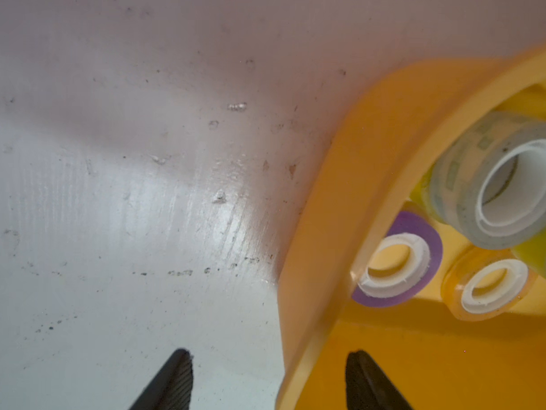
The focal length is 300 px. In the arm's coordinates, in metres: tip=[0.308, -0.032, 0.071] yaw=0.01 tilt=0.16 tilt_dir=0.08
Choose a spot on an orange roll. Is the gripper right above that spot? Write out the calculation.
Orange roll: at (479, 263)
Where the gripper would land: (246, 250)
Gap right in the picture ≈ 0.126 m
Gap up in the picture ≈ -0.015 m
Picture right, in the arm's axes = (cos(yaw), sin(yaw)) = (cos(0.01), sin(0.01)) = (1.000, 0.010)
Picture up, in the arm's axes = (-sin(yaw), cos(yaw)) = (-0.010, 1.000)
Move = gap right × picture right + gap up × picture up = 0.126 × (1.000, 0.010) + (-0.015) × (-0.010, 1.000) = (0.126, -0.014) m
Goal = tip + move = (0.308, -0.032) + (0.126, -0.014) = (0.434, -0.046) m
Length of the move = √(0.126² + (-0.014)²) = 0.127 m
Lined up (within 0.02 m)? 0.127 ≥ 0.02, so no
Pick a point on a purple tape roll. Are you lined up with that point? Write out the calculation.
Purple tape roll: at (410, 223)
Where the gripper would land: (246, 250)
Gap right in the picture ≈ 0.079 m
Gap up in the picture ≈ 0.013 m
Picture right, in the arm's axes = (cos(yaw), sin(yaw)) = (cos(0.01), sin(0.01)) = (1.000, 0.010)
Picture up, in the arm's axes = (-sin(yaw), cos(yaw)) = (-0.010, 1.000)
Move = gap right × picture right + gap up × picture up = 0.079 × (1.000, 0.010) + 0.013 × (-0.010, 1.000) = (0.079, 0.014) m
Goal = tip + move = (0.308, -0.032) + (0.079, 0.014) = (0.387, -0.018) m
Length of the move = √(0.079² + 0.014²) = 0.080 m
Lined up (within 0.02 m)? 0.080 ≥ 0.02, so no
